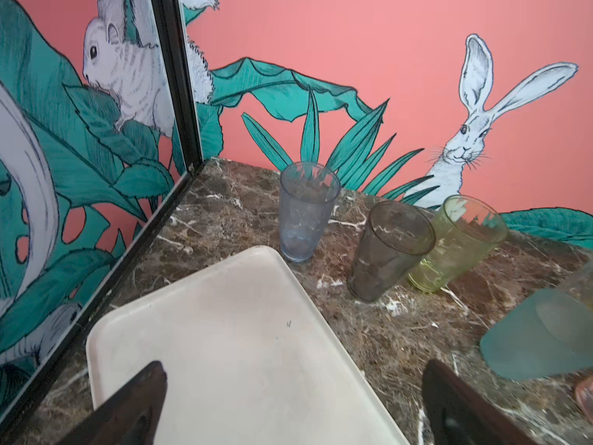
From the end effector fingertips to the tray located at (272, 398) it is 10.3 inches.
